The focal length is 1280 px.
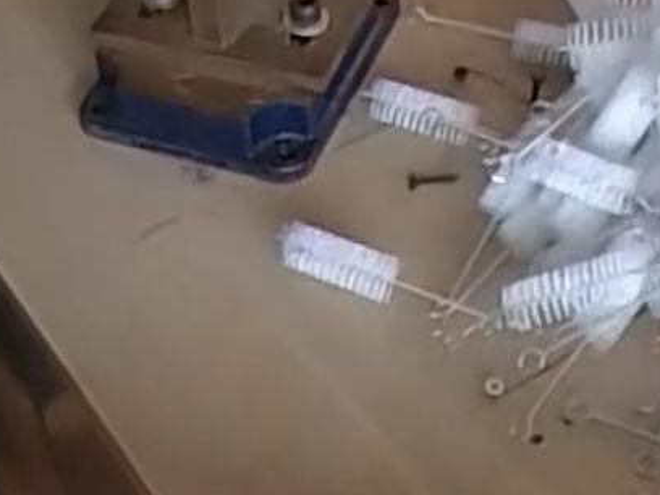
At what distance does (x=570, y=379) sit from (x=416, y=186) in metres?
0.130

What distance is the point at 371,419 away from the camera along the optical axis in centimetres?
49.9

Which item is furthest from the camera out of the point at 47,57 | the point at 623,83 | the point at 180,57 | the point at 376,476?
the point at 47,57

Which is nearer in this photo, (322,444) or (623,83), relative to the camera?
(322,444)

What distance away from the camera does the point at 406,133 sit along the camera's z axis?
24.06 inches

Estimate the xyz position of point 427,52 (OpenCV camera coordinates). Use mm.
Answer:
(51, -101, 668)

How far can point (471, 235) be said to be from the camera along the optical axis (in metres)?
0.563

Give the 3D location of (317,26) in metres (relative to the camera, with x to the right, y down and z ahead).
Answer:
(-0.006, -0.104, 0.609)

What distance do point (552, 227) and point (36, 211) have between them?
228 mm

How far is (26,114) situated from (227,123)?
0.378 feet

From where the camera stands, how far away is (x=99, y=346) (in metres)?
0.528

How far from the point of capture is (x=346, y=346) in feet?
1.724

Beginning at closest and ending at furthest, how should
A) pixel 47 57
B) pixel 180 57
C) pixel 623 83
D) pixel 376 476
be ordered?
pixel 376 476
pixel 623 83
pixel 180 57
pixel 47 57

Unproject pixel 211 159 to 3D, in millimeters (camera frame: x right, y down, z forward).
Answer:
(-55, -41, 601)

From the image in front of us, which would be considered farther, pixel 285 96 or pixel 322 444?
pixel 285 96

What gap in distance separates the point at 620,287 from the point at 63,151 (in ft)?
0.898

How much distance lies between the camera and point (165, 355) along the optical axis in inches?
20.70

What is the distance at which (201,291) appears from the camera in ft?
1.805

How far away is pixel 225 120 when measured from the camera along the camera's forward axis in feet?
1.926

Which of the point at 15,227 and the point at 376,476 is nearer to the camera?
the point at 376,476

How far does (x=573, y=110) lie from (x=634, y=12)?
0.049 metres

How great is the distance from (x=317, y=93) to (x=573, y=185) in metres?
0.129

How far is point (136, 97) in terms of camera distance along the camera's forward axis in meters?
0.603
